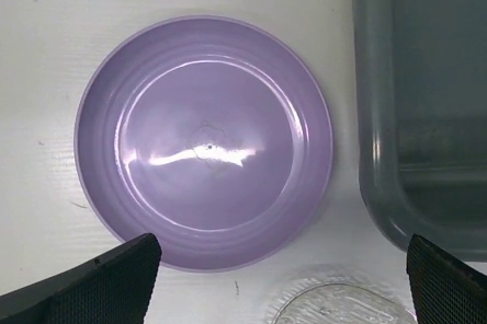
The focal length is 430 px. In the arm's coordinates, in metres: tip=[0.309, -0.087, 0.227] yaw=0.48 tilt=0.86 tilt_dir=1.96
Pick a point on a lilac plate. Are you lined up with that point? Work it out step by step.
Lilac plate: pixel (204, 137)
Going straight down, the gripper lands at: (266, 205)
Gap right in the picture ≈ -0.052 m
Gap up in the picture ≈ 0.056 m
Picture right, in the arm's axes = (cos(yaw), sin(yaw)) = (cos(0.48), sin(0.48)) = (0.887, 0.462)
Picture up, in the arm's axes = (-sin(yaw), cos(yaw)) = (-0.462, 0.887)
Move = gap right * picture right + gap up * picture up = -0.052 * (0.887, 0.462) + 0.056 * (-0.462, 0.887) = (-0.072, 0.026) m
New position = tip + move = (0.309, -0.087) + (-0.072, 0.026) = (0.237, -0.061) m
Distance to move = sqrt((-0.072)^2 + 0.026^2) = 0.077 m
Lined up (within 0.02 m)? 0.077 >= 0.02, so no
